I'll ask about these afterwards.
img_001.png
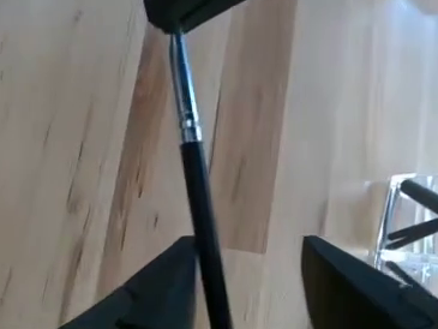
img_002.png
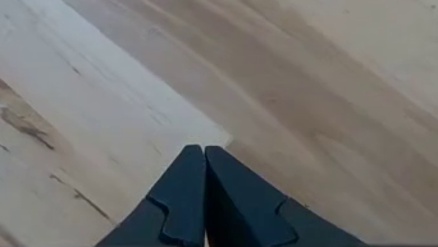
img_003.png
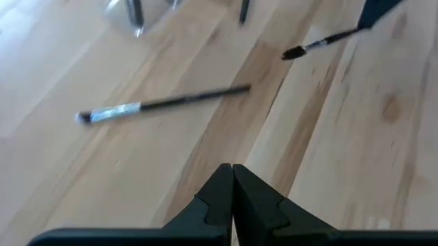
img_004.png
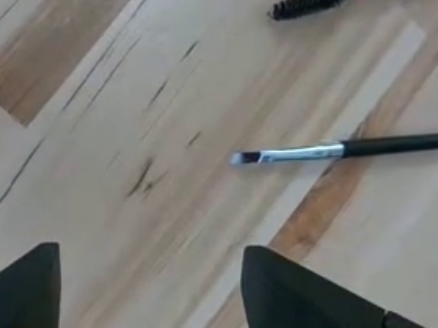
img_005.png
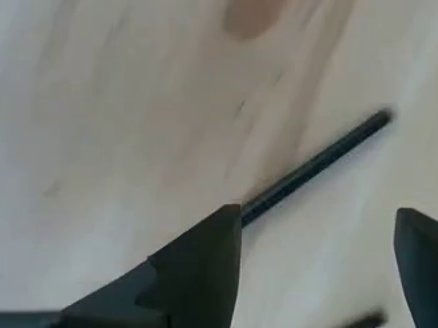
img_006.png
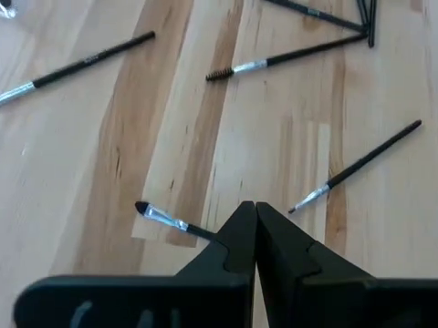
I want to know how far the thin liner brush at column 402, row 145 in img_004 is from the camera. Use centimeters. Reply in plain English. I'd say 19.6 centimeters.
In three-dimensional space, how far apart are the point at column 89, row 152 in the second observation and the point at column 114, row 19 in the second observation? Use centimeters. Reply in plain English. Roughly 5.7 centimeters in a straight line.
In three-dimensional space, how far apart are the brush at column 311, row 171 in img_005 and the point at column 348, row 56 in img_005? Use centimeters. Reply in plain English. It's about 4.2 centimeters.
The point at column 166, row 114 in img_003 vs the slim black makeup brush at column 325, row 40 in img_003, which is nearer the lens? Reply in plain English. I'd say the point at column 166, row 114 in img_003.
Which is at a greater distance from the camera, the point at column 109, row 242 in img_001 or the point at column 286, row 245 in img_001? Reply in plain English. It's the point at column 286, row 245 in img_001.
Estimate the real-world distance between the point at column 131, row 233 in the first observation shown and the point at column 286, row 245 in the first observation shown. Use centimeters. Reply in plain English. Close to 9.1 centimeters.
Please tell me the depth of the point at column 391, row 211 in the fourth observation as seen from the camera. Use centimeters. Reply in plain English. About 20.0 centimeters.
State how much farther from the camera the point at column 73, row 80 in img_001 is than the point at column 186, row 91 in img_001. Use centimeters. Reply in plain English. Roughly 5.8 centimeters.
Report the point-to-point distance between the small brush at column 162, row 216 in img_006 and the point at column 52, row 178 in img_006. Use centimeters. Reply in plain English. Best guess: 8.2 centimeters.
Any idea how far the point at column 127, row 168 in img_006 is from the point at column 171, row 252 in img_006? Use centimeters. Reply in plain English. I'd say 6.8 centimeters.
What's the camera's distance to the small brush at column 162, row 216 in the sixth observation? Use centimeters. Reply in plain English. About 20.4 centimeters from the camera.
